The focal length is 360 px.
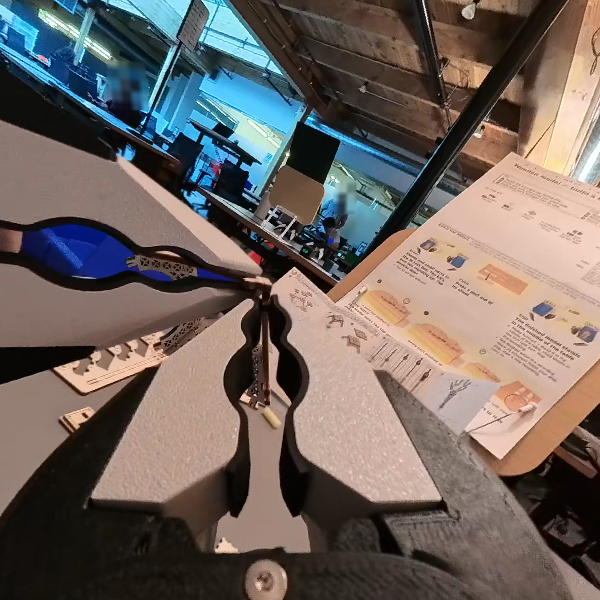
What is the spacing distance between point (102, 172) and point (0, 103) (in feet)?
0.085

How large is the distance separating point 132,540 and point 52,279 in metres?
0.081

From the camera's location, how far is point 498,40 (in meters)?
4.210

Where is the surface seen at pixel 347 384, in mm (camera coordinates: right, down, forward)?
(11, 21, 89)

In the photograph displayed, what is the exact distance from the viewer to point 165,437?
70 millimetres

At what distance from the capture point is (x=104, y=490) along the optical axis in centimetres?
5.9

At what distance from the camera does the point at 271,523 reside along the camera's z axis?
27.5cm

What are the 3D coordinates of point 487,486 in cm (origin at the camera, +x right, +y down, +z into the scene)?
(3.4, 3.4, 6.7)

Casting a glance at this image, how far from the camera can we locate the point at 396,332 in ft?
1.735

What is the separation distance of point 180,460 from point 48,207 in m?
0.079

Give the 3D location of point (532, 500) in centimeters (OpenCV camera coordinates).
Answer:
(140.0, 123.7, 228.2)

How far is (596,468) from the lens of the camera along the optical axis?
1443 mm

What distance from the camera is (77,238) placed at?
516 millimetres

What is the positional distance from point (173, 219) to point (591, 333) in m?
0.533

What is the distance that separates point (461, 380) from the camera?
0.431 metres

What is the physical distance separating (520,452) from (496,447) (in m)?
0.029

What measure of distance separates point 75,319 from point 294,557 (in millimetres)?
93

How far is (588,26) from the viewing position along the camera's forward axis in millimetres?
2723
